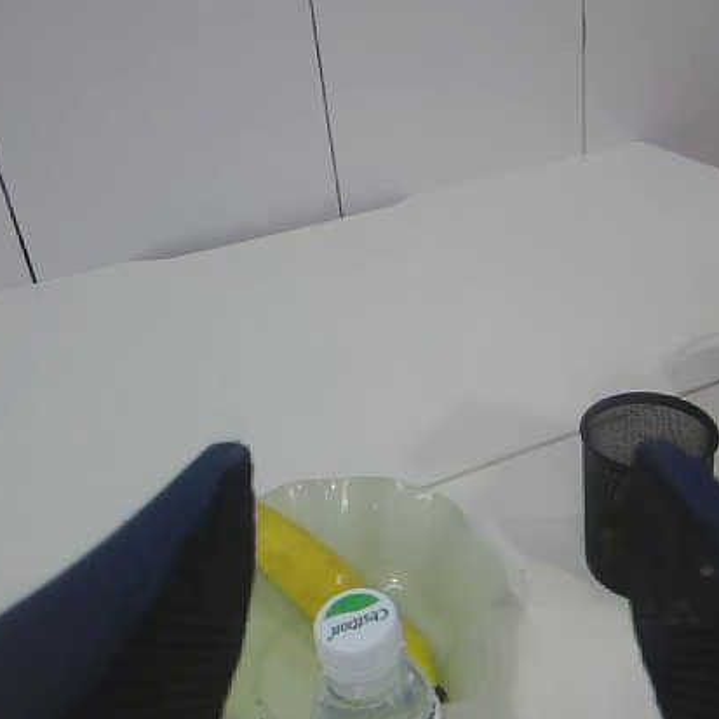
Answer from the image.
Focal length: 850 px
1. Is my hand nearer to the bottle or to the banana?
the bottle
